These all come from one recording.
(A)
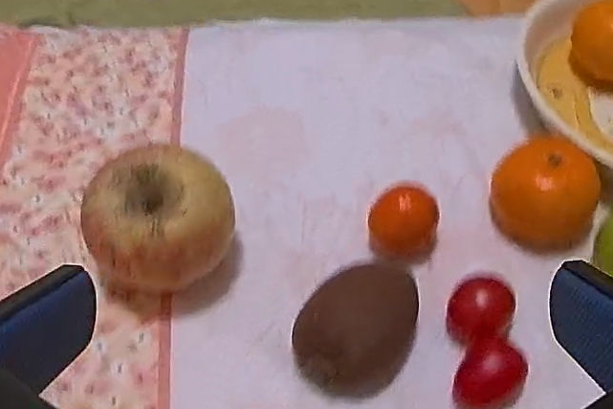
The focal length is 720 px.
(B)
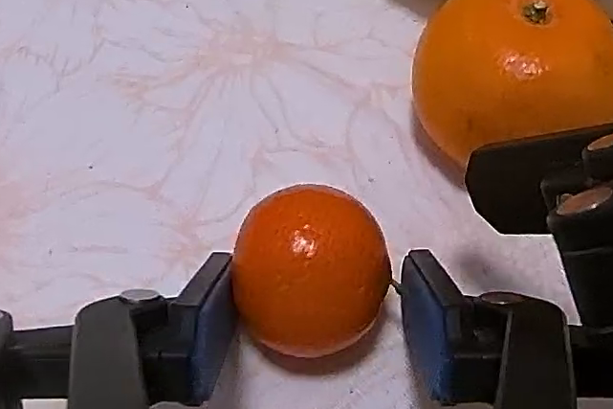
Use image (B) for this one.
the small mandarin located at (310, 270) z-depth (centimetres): 13
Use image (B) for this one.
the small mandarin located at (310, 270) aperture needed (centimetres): 3
